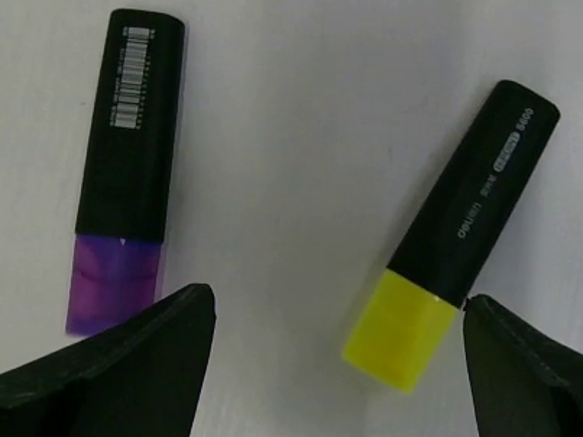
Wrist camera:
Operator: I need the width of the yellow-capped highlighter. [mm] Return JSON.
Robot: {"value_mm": 25}
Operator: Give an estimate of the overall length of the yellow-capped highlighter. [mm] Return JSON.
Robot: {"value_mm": 104}
